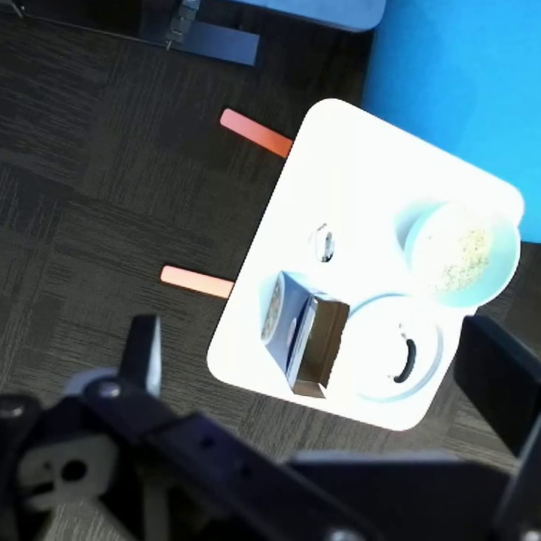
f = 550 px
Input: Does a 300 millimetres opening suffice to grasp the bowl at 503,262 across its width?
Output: Yes.
